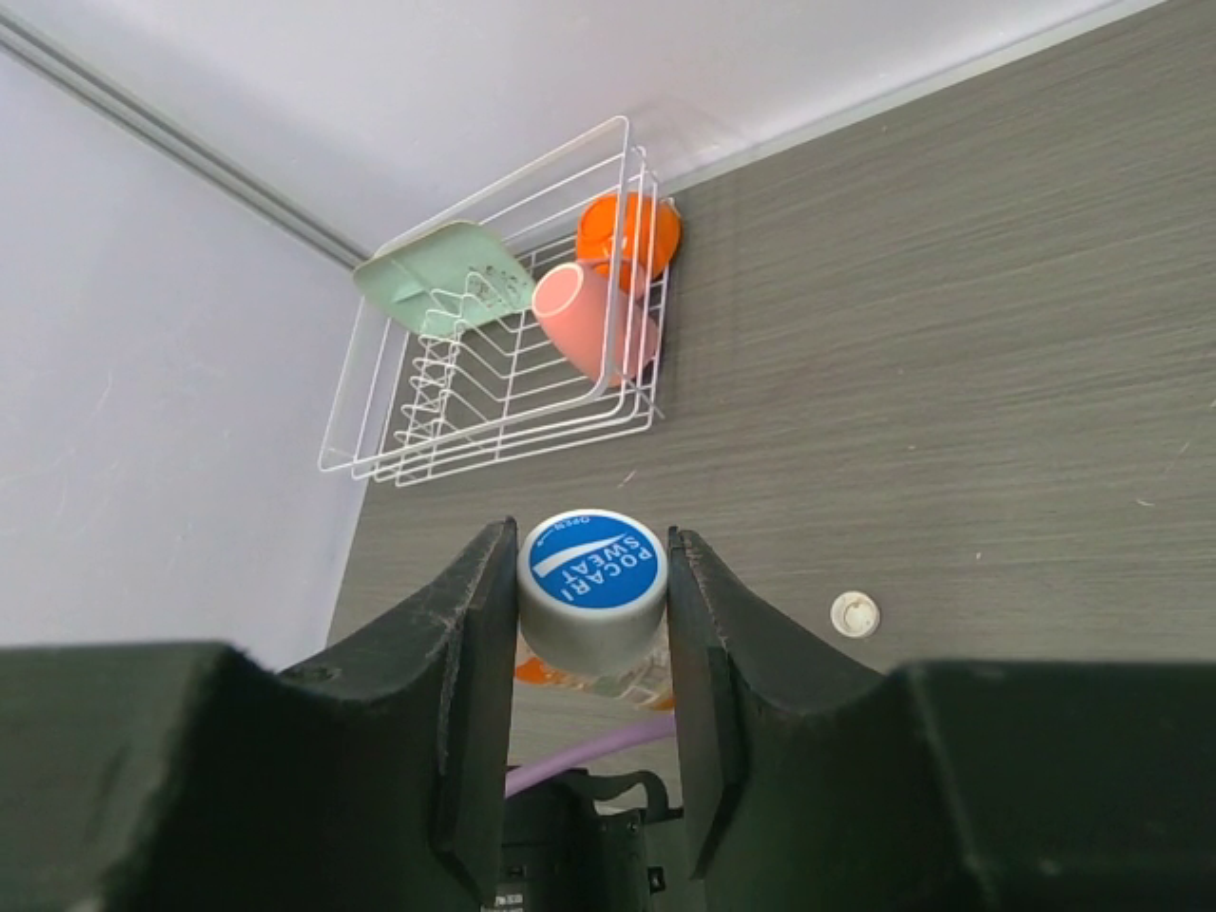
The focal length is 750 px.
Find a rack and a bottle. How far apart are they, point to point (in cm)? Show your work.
Rack: at (428, 407), depth ≈ 91.9 cm
Bottle: at (593, 565), depth ≈ 13.6 cm
Offset in the image plane ≈ 23.6 cm
Depth offset = 91.9 - 13.6 = 78.3 cm
Distance = √(offset in the image plane² + depth offset²) = √(23.6² + 78.3²) = 81.8 cm
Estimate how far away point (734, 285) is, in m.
0.692
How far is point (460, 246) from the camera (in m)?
0.796
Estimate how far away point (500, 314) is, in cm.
86.9
